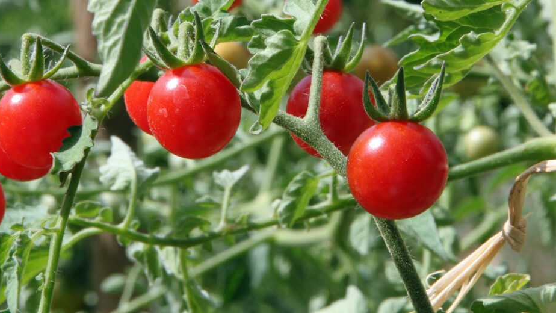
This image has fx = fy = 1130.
Query: i need the depth for the green calyx at pixel (401, 100)
Result: 29.9 centimetres
Query: closer one? the surface at (214, 136) / the surface at (159, 254)
Result: The surface at (214, 136)
Query: In this picture, how far from the camera is the surface at (15, 104)?
Result: 32.6 centimetres
Query: Give me the depth of the tomato leaf at pixel (75, 145).
Result: 31.1 centimetres
